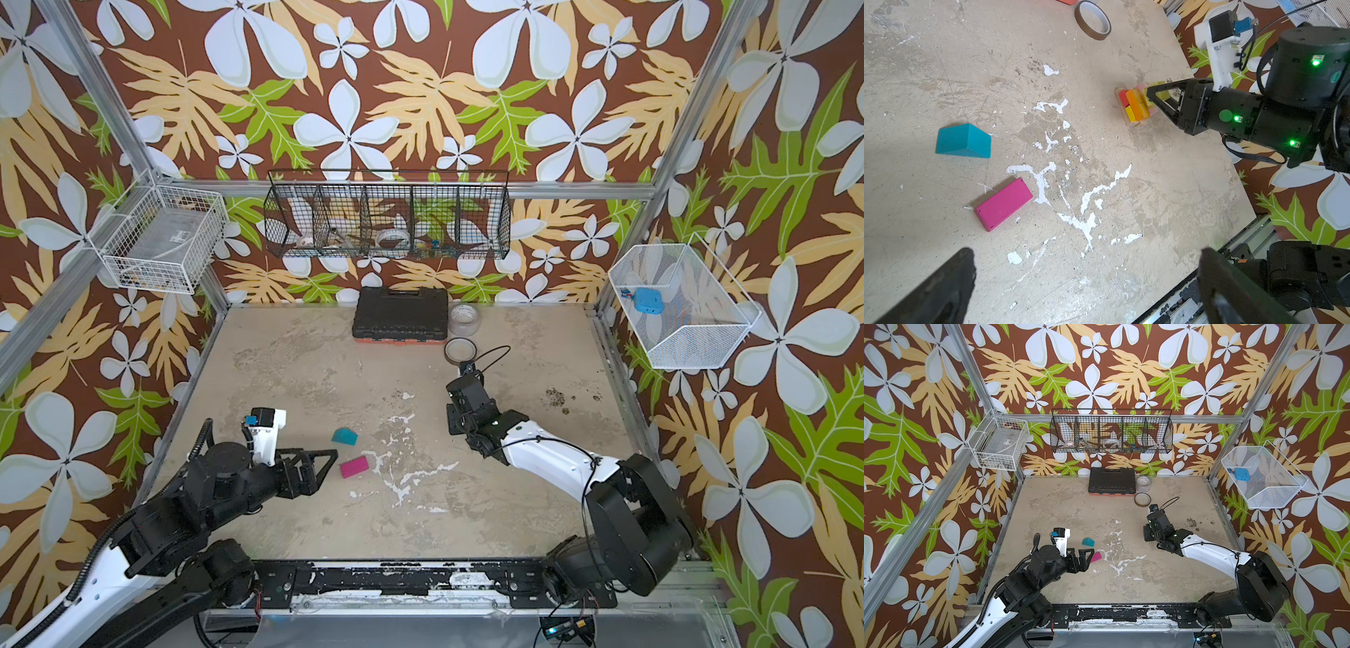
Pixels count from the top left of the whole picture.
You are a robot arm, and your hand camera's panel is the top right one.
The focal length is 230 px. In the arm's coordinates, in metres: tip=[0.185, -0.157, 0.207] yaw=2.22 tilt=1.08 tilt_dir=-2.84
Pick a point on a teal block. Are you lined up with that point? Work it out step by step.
Teal block: at (963, 141)
Going straight down, the gripper lands at: (980, 269)
Offset right in the image ≈ -0.049 m
Offset up in the image ≈ 0.116 m
Image right, in the arm's axes = (cos(yaw), sin(yaw)) = (cos(2.22), sin(2.22)) = (-0.605, 0.797)
Image up, in the arm's axes = (-sin(yaw), cos(yaw)) = (-0.797, -0.605)
Move = offset right * image right + offset up * image up = -0.049 * (-0.605, 0.797) + 0.116 * (-0.797, -0.605) = (-0.063, -0.109) m
Target = tip + move = (0.185, -0.157) + (-0.063, -0.109) = (0.122, -0.266) m
Distance to move = sqrt((-0.063)^2 + (-0.109)^2) = 0.126 m
Lined up (within 0.02 m)? 0.126 >= 0.02, so no
